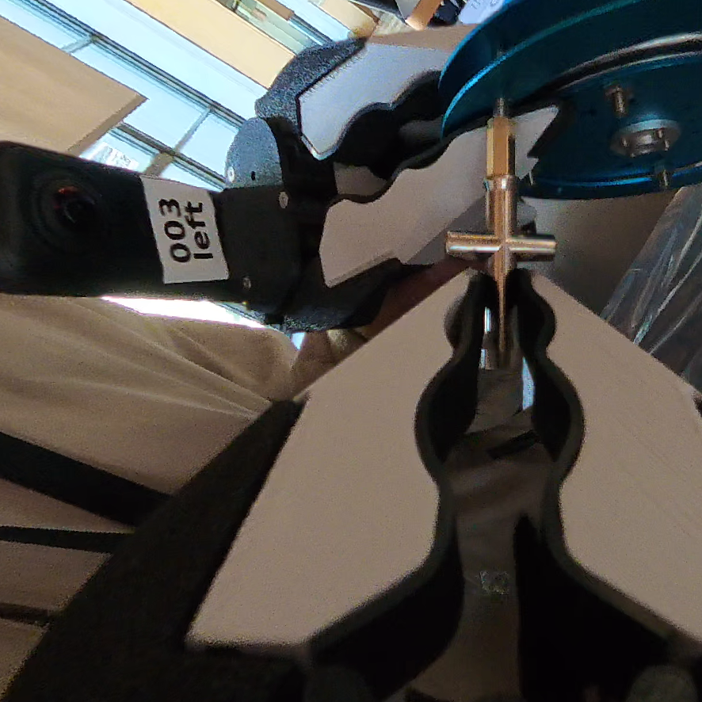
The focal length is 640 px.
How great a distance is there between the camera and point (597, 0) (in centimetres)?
12.0

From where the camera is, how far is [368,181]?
238 mm

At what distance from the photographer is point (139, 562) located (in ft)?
0.26

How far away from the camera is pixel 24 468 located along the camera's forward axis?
1.025 feet

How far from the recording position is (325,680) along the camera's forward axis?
0.06m
